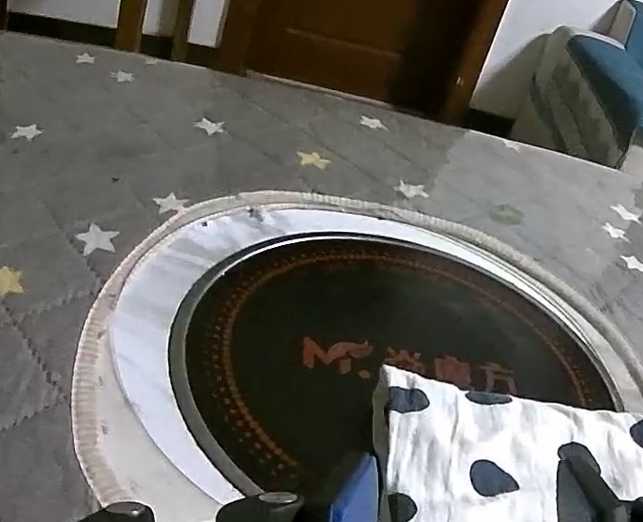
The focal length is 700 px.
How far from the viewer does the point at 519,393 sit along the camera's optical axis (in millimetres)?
344

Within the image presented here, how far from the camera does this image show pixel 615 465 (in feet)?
0.89

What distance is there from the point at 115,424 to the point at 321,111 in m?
0.38

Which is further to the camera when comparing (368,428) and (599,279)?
(599,279)

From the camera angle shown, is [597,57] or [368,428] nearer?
[368,428]

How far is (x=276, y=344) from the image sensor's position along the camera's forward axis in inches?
13.35

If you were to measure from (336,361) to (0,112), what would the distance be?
319 mm

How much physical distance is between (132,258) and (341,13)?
2.21 meters

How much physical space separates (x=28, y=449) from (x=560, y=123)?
183.5 cm

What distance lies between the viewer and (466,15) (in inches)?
89.58

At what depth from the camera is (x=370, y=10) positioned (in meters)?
2.38

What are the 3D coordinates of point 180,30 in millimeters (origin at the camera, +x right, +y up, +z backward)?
(-493, 762, -2216)

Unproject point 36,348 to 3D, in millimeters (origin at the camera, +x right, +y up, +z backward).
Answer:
(-130, -37, -294)

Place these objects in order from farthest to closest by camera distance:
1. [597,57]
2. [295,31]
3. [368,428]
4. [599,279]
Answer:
[295,31], [597,57], [599,279], [368,428]

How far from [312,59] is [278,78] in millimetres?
145

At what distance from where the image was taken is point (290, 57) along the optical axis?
2.48m

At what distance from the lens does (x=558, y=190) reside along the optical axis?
56.5 cm

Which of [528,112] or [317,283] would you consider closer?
[317,283]

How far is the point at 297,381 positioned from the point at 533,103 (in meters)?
2.02

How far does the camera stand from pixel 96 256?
1.171ft

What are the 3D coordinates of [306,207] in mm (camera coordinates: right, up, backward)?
(-10, 34, -451)

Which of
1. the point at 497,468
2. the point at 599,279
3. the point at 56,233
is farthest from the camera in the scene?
the point at 599,279

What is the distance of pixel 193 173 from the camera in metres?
0.45
